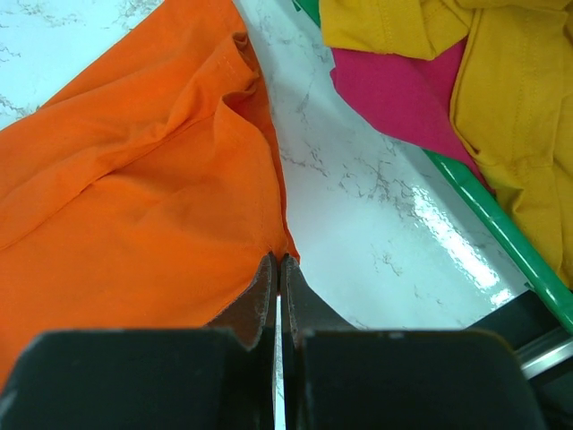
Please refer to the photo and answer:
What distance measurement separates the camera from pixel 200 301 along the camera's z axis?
11.17 inches

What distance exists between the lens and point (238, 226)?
10.53 inches

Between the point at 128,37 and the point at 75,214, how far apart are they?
164 millimetres

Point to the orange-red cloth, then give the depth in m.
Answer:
(134, 206), 0.298 m

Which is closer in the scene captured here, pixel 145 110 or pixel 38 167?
pixel 145 110

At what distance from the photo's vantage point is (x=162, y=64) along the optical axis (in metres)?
0.284

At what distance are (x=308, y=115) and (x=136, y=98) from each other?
0.488 feet

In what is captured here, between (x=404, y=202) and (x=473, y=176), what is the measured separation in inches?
2.79

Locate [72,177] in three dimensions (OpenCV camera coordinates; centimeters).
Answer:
(-18.8, -3.3, 30.6)

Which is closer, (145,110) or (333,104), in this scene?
(333,104)

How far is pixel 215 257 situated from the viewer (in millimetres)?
272

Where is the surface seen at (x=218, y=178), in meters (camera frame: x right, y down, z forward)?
(-0.053, -0.030, 0.280)

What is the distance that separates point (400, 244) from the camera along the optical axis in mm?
256

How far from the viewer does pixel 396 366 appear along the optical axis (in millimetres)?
31

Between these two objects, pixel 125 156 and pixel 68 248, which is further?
pixel 68 248

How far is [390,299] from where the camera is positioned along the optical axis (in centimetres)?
26.0

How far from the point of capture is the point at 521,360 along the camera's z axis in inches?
9.32

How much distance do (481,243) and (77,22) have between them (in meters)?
0.396
